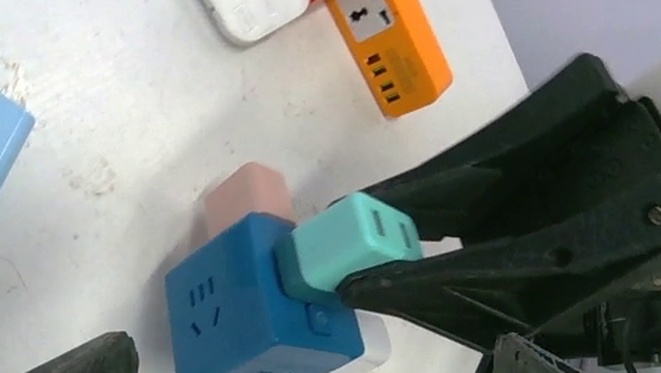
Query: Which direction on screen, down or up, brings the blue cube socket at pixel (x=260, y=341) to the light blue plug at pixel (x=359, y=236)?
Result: Up.
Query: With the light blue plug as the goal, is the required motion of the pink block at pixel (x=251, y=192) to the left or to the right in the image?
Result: Right.
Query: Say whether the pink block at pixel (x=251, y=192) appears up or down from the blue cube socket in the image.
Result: Up.
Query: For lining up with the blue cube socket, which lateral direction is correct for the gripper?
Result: Left.
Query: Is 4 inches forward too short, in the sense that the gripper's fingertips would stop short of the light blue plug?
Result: No.
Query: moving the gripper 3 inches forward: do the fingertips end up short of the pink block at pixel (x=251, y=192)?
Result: Yes.
